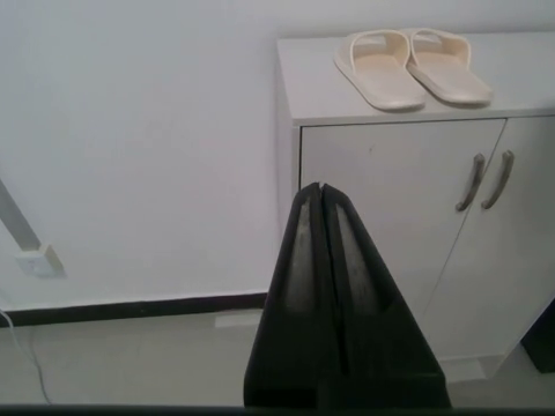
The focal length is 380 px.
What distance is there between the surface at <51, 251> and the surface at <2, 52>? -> approx. 0.43 m
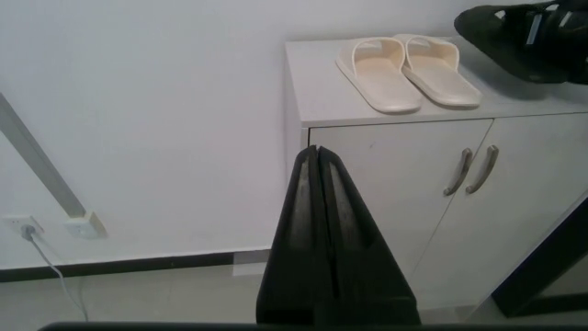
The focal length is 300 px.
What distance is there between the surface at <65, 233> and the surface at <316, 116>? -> approx. 0.85 m
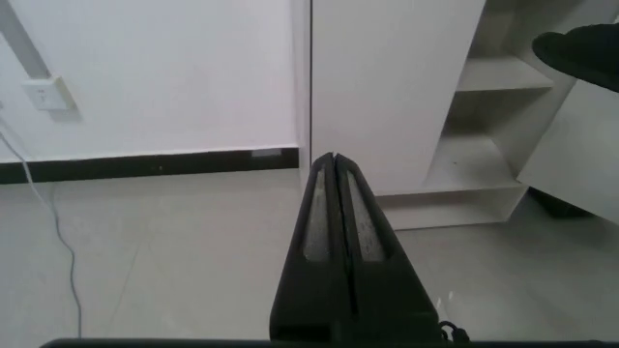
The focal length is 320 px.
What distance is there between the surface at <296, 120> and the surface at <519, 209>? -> approx. 0.62 m
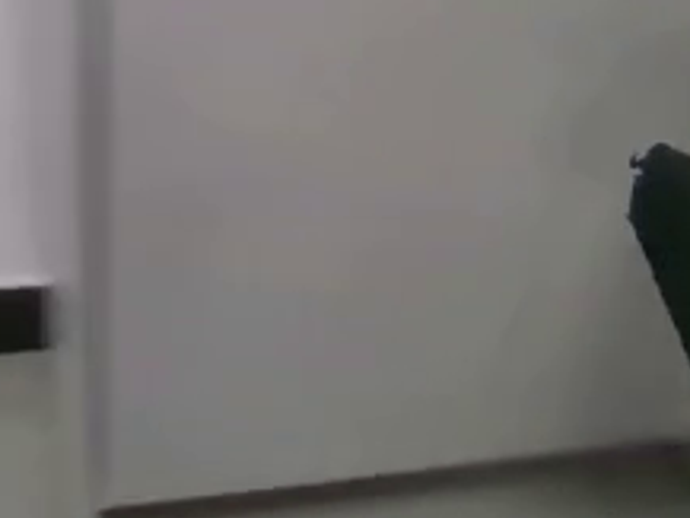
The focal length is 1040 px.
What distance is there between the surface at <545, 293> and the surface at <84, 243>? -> approx. 0.26 m
